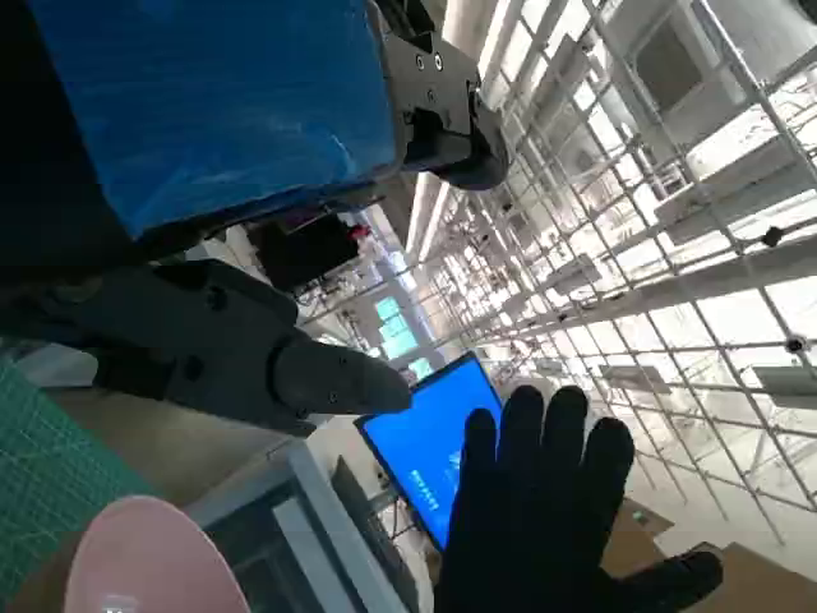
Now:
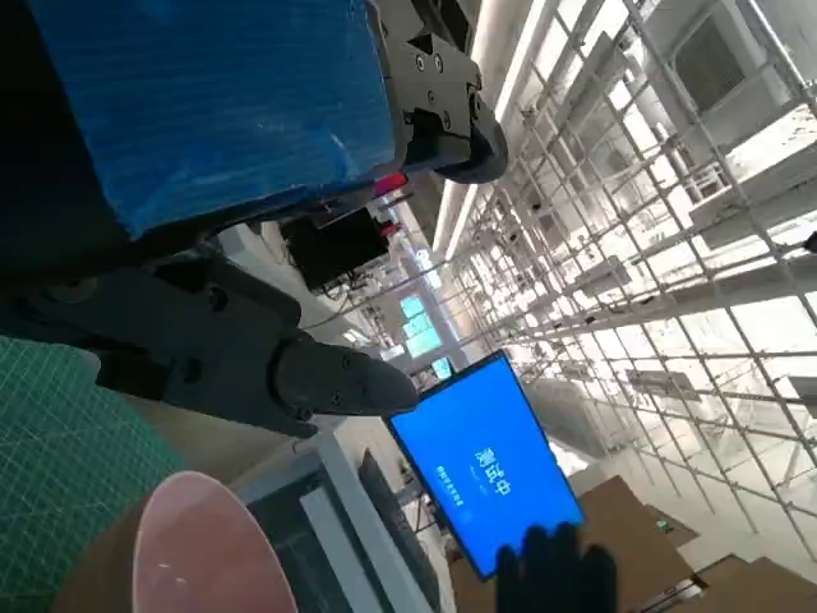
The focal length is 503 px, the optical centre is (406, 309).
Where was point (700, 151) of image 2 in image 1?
[662, 150]
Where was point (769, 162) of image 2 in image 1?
[728, 160]
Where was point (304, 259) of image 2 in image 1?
[272, 266]
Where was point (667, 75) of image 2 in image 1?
[628, 76]
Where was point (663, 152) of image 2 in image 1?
[627, 151]
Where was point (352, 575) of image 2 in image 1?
[328, 584]
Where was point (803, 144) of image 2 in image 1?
[759, 142]
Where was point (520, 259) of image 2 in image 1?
[493, 259]
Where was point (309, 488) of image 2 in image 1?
[282, 498]
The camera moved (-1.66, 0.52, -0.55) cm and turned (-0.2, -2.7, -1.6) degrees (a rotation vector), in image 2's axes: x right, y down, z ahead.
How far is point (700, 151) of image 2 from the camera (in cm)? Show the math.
In image 1: (662, 150)
Lens distortion: small
With the camera's turn undone = (662, 150) rotated by (0.2, 2.7, 1.6) degrees = (697, 152)
Parallax in x = 697 - 700 = -3 px, too small to triangulate
Depth by eye ~ 287.8 cm
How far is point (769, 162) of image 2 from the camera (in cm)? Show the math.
In image 1: (728, 160)
Lens distortion: small
With the camera's turn undone = (728, 160) rotated by (0.2, 2.7, 1.6) degrees = (767, 163)
Parallax in x = 767 - 769 = -2 px, too small to triangulate
Depth by eye ~ 255.9 cm
